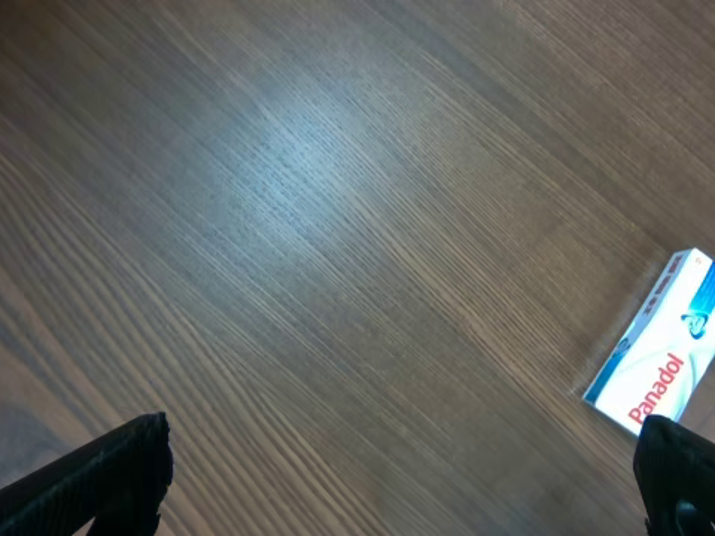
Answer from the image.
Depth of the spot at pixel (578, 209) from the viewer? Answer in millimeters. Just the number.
318
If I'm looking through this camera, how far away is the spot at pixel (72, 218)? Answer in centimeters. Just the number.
33.4
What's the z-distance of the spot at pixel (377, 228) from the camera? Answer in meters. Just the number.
0.323
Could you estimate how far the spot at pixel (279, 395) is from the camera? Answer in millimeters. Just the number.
314
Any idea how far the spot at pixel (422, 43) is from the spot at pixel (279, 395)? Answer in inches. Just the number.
10.1
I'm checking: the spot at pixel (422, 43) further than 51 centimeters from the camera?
No.
